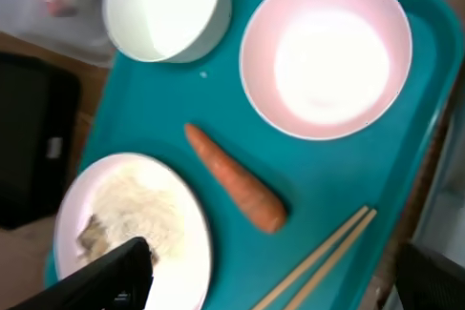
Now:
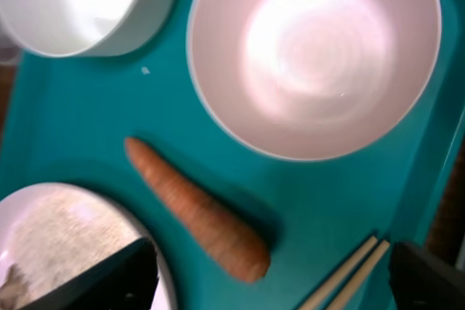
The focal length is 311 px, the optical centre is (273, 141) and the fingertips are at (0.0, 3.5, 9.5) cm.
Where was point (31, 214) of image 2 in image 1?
[110, 177]
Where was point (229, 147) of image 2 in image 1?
[260, 133]
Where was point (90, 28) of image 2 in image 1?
[169, 42]
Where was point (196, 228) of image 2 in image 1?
[232, 189]
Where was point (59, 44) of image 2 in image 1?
[148, 52]
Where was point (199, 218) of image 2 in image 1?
[235, 183]
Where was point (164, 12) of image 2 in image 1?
[222, 33]
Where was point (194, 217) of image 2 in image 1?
[232, 182]
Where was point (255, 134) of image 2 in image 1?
[280, 118]
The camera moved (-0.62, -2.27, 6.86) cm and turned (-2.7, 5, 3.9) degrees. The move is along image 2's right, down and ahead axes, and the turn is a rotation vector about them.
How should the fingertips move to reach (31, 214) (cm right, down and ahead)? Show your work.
In image 1: (110, 177)
Lens distortion: small
Corrected for the turn = (110, 177) rotated by (2.7, -5, -3.9) degrees = (77, 176)
Disparity in x = 77 - 31 = 46 px
Pixels from centre = 77 - 273 = -196 px
Depth = (focal length * move right - pixels from centre * move ahead) / disparity = (311 * (-0.62) - (-196) * 6.86) / 46 = (-192.82 - (-1344.56)) / 46 = 1151.74 / 46 = 25.0 cm
Right of the camera ≈ -19.7 cm
Down from the camera ≈ 5.9 cm
From the fingertips = (right, down, depth) - fingertips = (-19.7, 5.9, 25.0) - (0.0, 3.5, 9.5) = (-19.7, 2.4, 15.5) cm
If I closed now, would that point be between the fingertips? no
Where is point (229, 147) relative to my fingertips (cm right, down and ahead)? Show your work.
In image 1: (260, 133)
Lens distortion: small
Corrected for the turn = (260, 133) rotated by (2.7, -5, -3.9) degrees = (232, 120)
Disparity in y = 120 - 147 = -27 px
Pixels from centre = 120 - 141 = -21 px
Depth = (focal length * move down - pixels from centre * move ahead) / disparity = (311 * (-2.27) - (-21) * 6.86) / (-27) = (-705.97 - (-144.06)) / (-27) = -561.91 / (-27) = 20.8 cm
Right of the camera = (x - centre x) * depth / focal length = (229 - 273) * 20.8 / 311 = -2.9 cm
Down from the camera = (y - centre y) * depth / focal length = (147 - 141) * 20.8 / 311 = 0.4 cm
From the fingertips = (right, down, depth) - fingertips = (-2.9, 0.4, 20.8) - (0.0, 3.5, 9.5) = (-2.9, -3.1, 11.3) cm
If I closed now, would that point be between the fingertips? no
